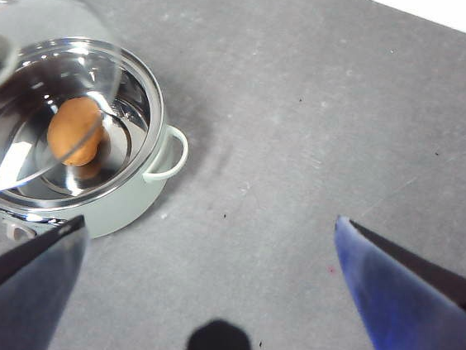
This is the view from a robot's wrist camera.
State whether the pot at (135, 203) appears to the left or right of the gripper in the photo.
a. right b. left
b
is the pot at (135, 203) down or up from the orange-brown potato at (74, 131) in the photo? pick one
a. down b. up
a
left or right: which way should the orange-brown potato at (74, 131) move to be centred horizontally in the shot?
a. left b. right
b
